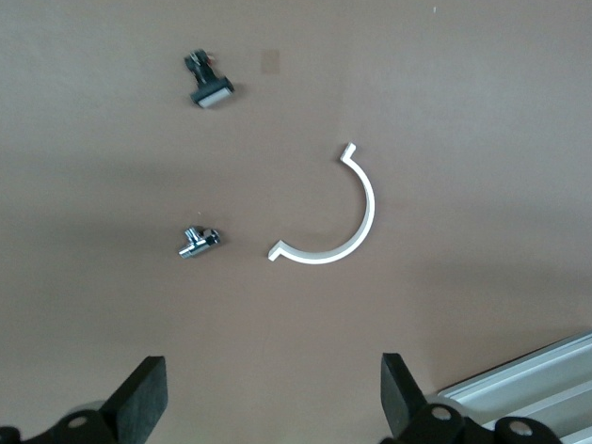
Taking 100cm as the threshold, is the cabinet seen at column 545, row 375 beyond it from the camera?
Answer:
no
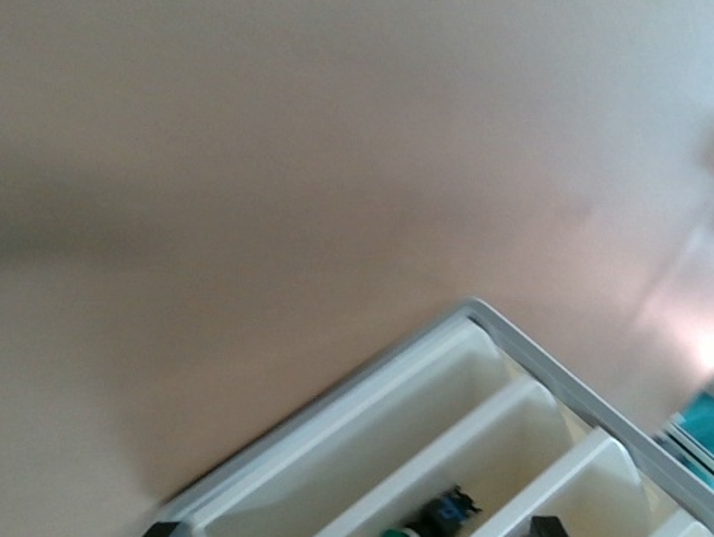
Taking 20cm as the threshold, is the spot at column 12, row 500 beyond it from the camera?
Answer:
yes
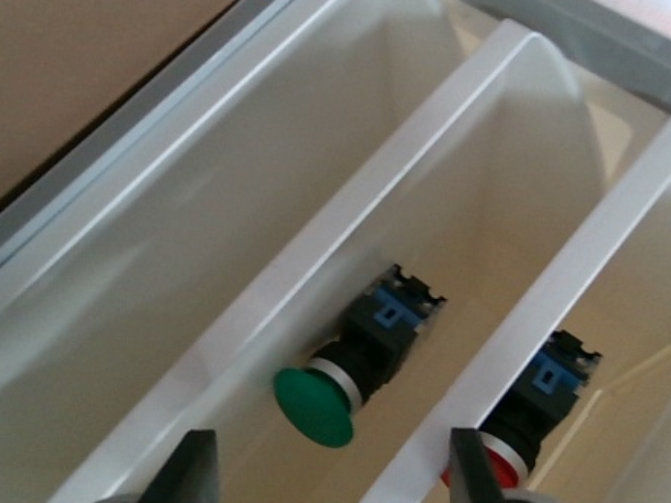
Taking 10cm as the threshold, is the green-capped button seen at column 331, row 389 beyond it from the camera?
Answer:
yes
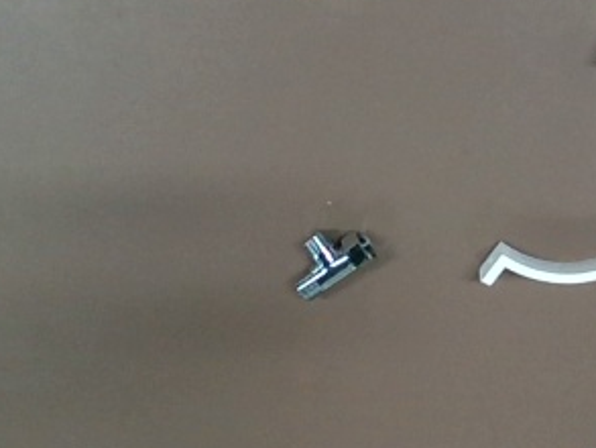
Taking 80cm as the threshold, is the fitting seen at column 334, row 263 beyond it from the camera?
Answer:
no
